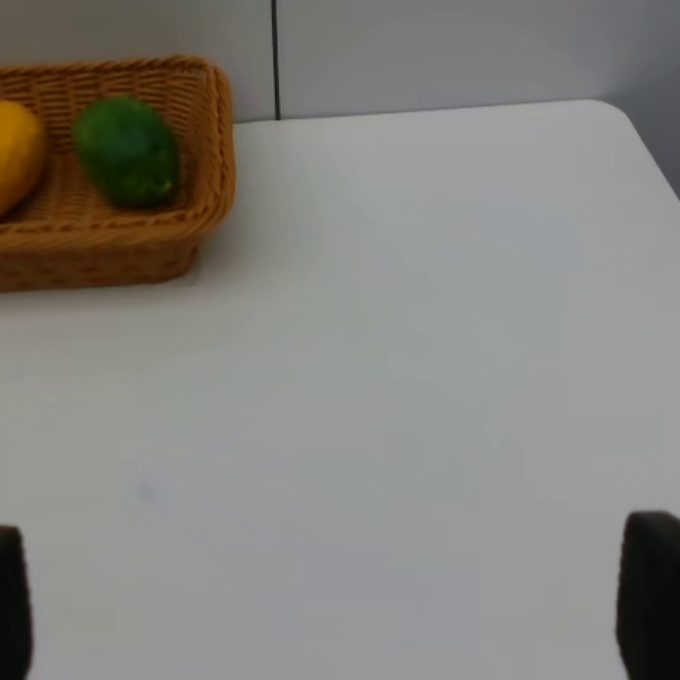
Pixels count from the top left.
1. Would moving the orange basket at 30,261 left or right bring it to the horizontal centre of the image?
Right
2. Regarding the picture, is the green fruit at 129,149 down or up from the orange basket at 30,261?
Up
3. Based on the image, is the green fruit at 129,149 less than 4 centimeters across? Return a boolean.
False
4. Determine whether the green fruit at 129,149 must move left or right to become horizontally centred in the image.
Right
